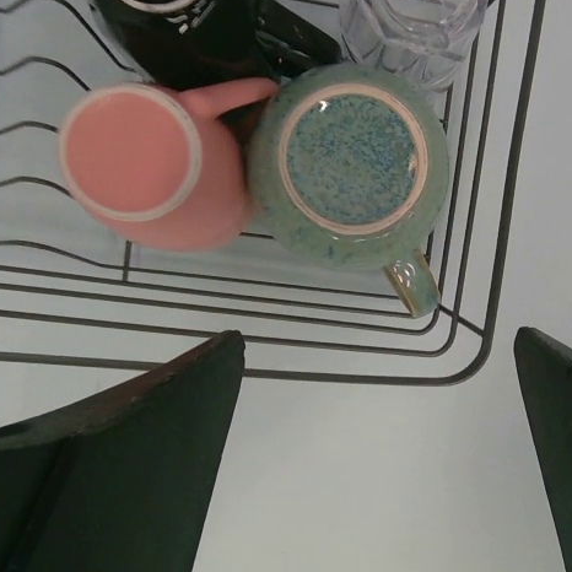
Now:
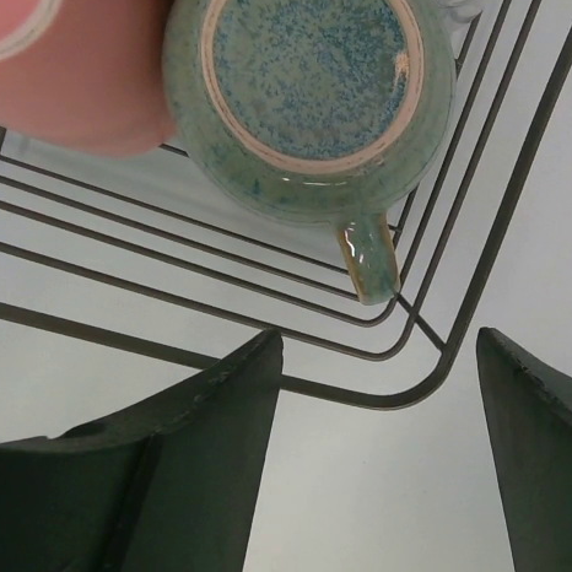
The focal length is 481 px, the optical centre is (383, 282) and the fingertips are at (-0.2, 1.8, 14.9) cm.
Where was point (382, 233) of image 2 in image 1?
[420, 261]
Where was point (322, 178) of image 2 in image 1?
[374, 234]
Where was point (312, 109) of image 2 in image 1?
[358, 190]
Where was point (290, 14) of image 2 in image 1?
[330, 132]
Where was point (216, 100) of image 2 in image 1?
[295, 199]
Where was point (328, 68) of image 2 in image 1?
[362, 160]
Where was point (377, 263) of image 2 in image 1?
[421, 284]
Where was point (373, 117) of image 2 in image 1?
[399, 186]
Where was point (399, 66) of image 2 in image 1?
[409, 149]
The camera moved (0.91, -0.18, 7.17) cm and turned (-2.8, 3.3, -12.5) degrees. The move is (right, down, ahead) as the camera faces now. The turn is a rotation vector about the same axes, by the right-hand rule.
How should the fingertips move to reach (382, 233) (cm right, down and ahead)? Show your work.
Match in image 1: (420, 261)
Lens distortion: small
Corrected for the turn = (420, 261) rotated by (2.8, -3.3, 12.5) degrees = (399, 243)
Parallax in x = 399 - 382 = 17 px
Pixels from centre = 399 - 383 = 16 px
Depth = (focal length * move right - pixels from centre * move ahead) / parallax = (481 * 0.91 - 16 * 7.17) / 17 = (437.71 - 114.72) / 17 = 322.99 / 17 = 19.0 cm
Right of the camera = (x - centre x) * depth / focal length = (382 - 383) * 19.0 / 481 = 0.0 cm
Down from the camera = (y - centre y) * depth / focal length = (233 - 282) * 19.0 / 481 = -1.9 cm
From the fingertips = (right, down, depth) - fingertips = (0.0, -1.9, 19.0) - (-0.2, 1.8, 14.9) = (0.2, -3.7, 4.1) cm
Between the fingers? no
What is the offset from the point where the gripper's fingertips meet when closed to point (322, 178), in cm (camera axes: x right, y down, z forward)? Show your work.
Match in image 1: (374, 234)
Lens distortion: small
Corrected for the turn = (374, 234) rotated by (2.8, -3.3, 12.5) degrees = (360, 206)
Parallax in x = 360 - 322 = 38 px
Pixels from centre = 360 - 383 = -23 px
Depth = (focal length * move right - pixels from centre * move ahead) / parallax = (481 * 0.91 - (-23) * 7.17) / 38 = (437.71 - (-164.91)) / 38 = 602.62 / 38 = 15.9 cm
Right of the camera = (x - centre x) * depth / focal length = (322 - 383) * 15.9 / 481 = -2.0 cm
Down from the camera = (y - centre y) * depth / focal length = (178 - 282) * 15.9 / 481 = -3.4 cm
From the fingertips = (right, down, depth) - fingertips = (-2.0, -3.4, 15.9) - (-0.2, 1.8, 14.9) = (-1.8, -5.2, 1.0) cm
Between the fingers? no
